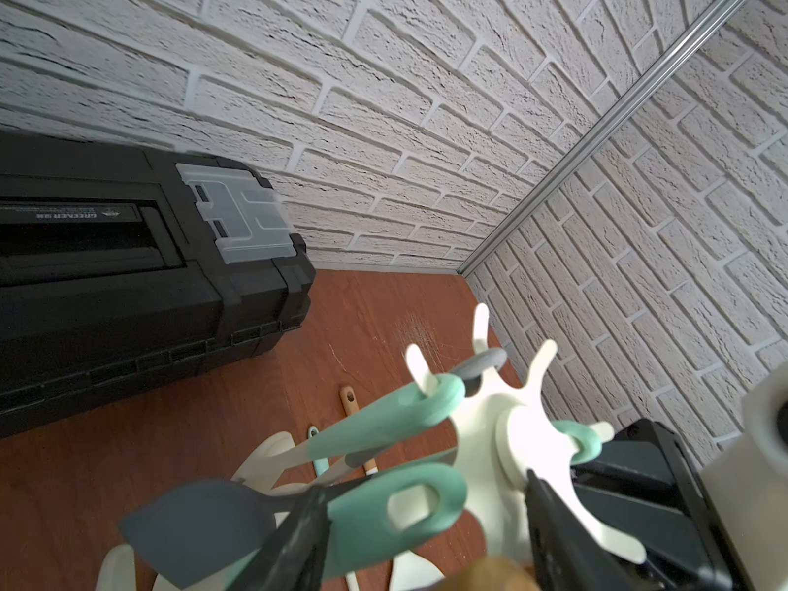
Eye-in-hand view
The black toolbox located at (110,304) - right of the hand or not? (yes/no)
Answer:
No
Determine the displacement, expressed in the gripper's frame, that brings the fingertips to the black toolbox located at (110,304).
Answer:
25.3 cm left / 3.0 cm down / 17.3 cm forward
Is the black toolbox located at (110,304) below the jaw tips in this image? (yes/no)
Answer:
No
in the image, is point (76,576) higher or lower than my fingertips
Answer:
Lower
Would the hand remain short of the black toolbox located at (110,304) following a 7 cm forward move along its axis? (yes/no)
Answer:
Yes
